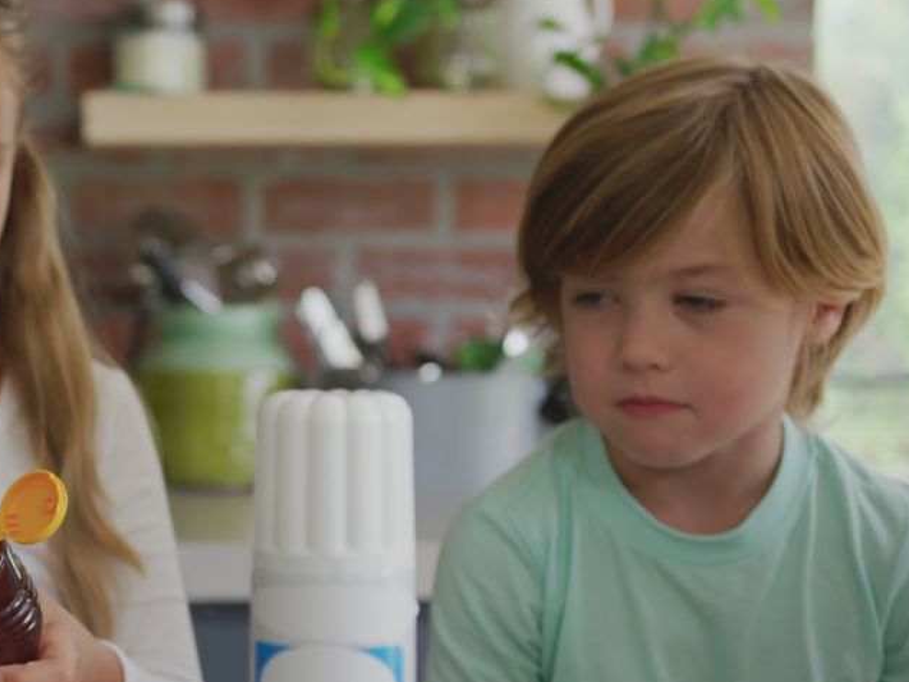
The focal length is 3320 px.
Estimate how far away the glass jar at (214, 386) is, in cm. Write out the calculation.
Edge pixels: (224, 305), (224, 490)
True size ≈ 16.4 cm
Size in the image = 490 − 305 = 185 px
Distance from the camera = focal length × true size / size in the image = 3320 × 16.4 / 185 = 294.3 cm
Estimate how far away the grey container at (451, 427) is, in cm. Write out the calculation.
Edge pixels: (377, 385), (545, 385)
True size ≈ 14.6 cm
Size in the image = 545 − 377 = 168 px
Distance from the camera = focal length × true size / size in the image = 3320 × 14.6 / 168 = 288.5 cm
